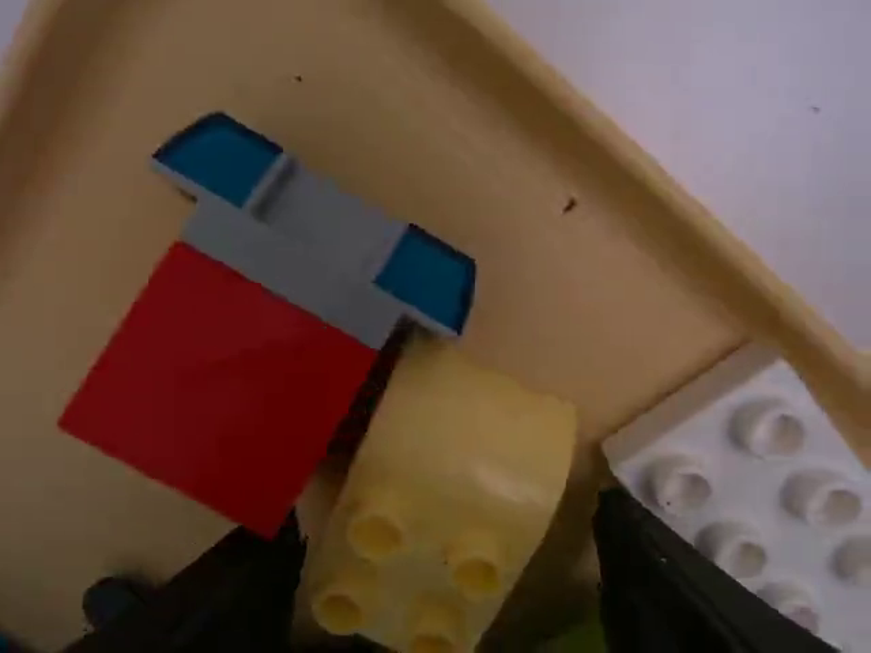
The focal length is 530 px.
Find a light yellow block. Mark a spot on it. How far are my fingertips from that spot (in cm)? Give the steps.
Where the fingertips would meet: at (449, 524), depth: about 9.5 cm
Light yellow block: at (455, 483), depth: about 7.7 cm
Ahead = object depth - fingertip depth = 7.7 - 9.5 = -1.8 cm
Right of the fingertips: about 0.1 cm
Down from the fingertips: about -1.2 cm
Distance = sqrt(ahead^2 + right^2 + down^2) = sqrt((-1.8)^2 + 0.1^2 + (-1.2)^2) = 2.2 cm
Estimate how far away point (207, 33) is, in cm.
8.1
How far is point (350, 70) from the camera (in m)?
0.081
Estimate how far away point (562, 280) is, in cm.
8.9
